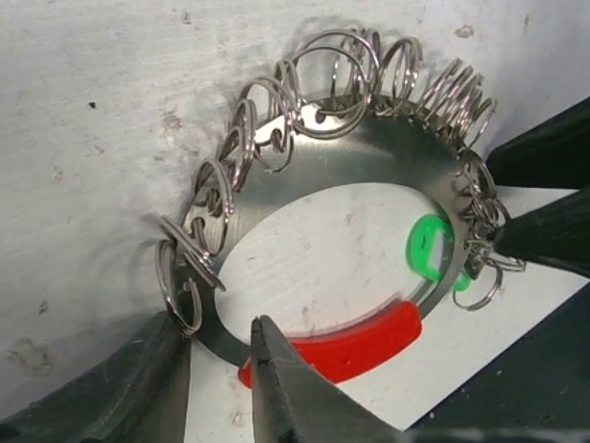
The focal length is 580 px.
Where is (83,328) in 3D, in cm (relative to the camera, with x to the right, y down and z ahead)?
(-5.0, 2.5, 13.1)

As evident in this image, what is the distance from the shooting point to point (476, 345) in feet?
0.906

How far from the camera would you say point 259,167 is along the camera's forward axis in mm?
158

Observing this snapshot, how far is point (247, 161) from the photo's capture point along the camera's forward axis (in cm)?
15.4

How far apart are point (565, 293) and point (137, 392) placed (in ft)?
1.000

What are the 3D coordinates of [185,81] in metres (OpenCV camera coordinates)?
(-0.026, -0.033, 0.136)

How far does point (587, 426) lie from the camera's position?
0.430 metres

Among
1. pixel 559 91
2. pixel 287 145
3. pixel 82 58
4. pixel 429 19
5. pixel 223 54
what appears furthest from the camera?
pixel 559 91

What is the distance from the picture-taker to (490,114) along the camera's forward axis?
234 mm

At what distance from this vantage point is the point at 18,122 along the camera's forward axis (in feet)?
0.364

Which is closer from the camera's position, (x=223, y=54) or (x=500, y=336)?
(x=223, y=54)

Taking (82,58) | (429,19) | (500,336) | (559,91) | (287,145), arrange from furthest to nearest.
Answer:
(500,336) → (559,91) → (429,19) → (287,145) → (82,58)

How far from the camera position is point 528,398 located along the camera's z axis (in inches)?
13.25

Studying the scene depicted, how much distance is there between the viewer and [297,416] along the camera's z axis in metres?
0.079

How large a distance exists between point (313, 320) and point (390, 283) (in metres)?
0.039

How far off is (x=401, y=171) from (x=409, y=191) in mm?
11

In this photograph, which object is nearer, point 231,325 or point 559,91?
point 231,325

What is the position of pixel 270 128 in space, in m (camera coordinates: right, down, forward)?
(-0.007, -0.025, 0.157)

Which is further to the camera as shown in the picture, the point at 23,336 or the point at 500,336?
the point at 500,336

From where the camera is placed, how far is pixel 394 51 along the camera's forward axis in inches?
7.33

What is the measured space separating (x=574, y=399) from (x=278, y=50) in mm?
341

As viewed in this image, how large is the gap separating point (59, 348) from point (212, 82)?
73 mm

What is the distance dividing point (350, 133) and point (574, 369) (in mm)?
280
